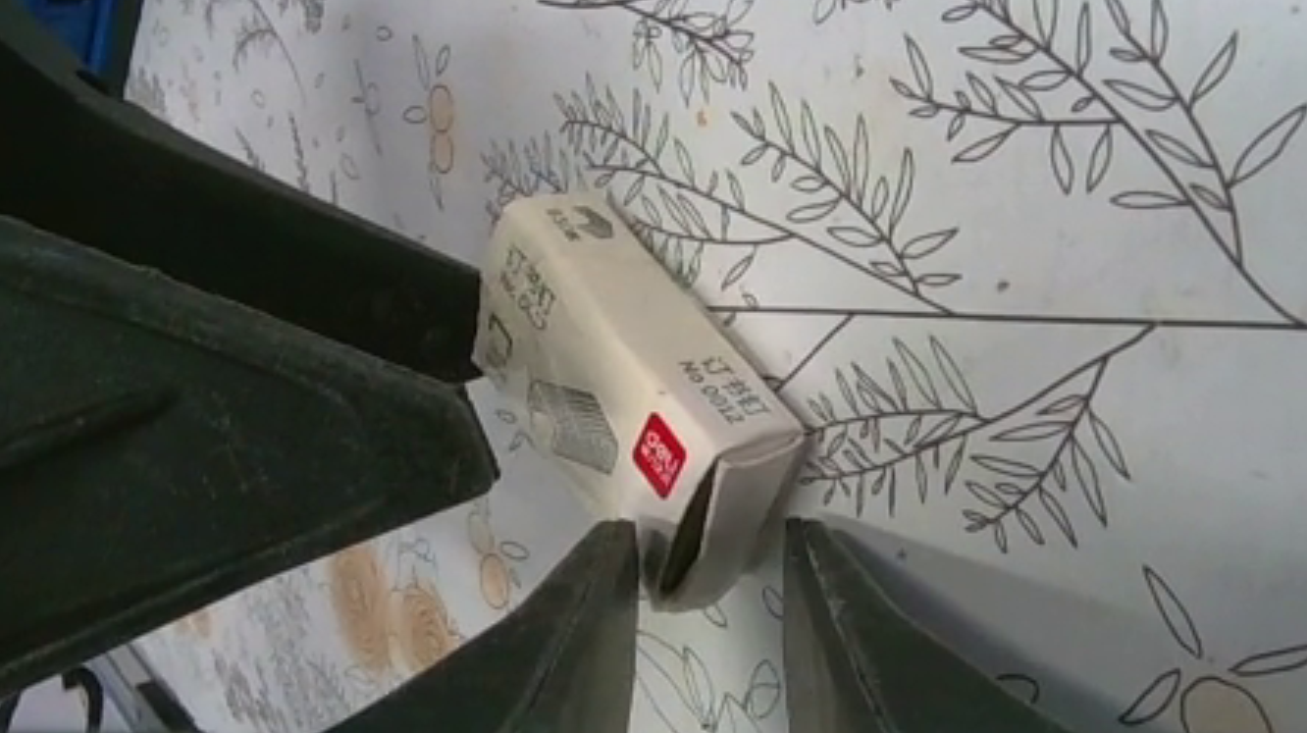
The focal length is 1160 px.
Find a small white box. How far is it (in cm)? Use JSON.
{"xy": [663, 425], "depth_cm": 14.6}
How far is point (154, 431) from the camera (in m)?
0.128
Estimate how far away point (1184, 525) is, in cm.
11.0
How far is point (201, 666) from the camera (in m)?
0.441
